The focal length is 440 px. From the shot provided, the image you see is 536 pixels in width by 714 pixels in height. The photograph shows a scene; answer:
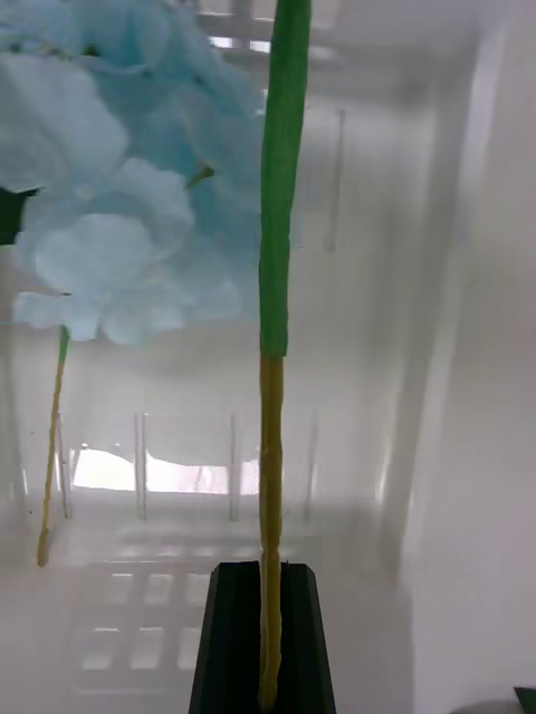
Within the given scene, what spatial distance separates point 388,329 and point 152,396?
0.506ft

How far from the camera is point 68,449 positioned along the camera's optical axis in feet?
0.92

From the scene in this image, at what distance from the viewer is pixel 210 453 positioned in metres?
0.29

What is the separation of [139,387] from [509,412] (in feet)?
0.81

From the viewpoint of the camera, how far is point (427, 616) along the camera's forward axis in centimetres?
33.7

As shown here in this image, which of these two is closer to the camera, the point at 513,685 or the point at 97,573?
the point at 97,573

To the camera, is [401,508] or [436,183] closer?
[436,183]

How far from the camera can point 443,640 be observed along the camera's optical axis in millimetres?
344

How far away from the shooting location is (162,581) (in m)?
0.29

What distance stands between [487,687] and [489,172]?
1.320ft

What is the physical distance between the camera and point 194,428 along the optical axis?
0.28 meters

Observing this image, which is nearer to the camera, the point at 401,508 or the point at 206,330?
the point at 206,330

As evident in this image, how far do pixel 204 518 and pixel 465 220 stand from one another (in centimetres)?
25.5

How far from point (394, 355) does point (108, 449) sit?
7.64 inches

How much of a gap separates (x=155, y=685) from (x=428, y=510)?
0.668ft

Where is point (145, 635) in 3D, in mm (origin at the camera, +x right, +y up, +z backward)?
(-70, -163, -254)

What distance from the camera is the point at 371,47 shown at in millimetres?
234

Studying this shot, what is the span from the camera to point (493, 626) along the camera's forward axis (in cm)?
34.4

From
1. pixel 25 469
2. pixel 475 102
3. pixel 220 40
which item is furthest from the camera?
pixel 25 469

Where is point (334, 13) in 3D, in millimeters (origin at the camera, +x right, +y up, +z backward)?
(36, 182, -229)

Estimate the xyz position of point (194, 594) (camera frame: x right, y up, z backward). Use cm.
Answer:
(-4.6, -15.3, -28.1)

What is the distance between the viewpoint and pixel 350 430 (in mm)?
290

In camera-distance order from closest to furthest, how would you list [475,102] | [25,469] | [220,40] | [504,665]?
[220,40]
[475,102]
[25,469]
[504,665]
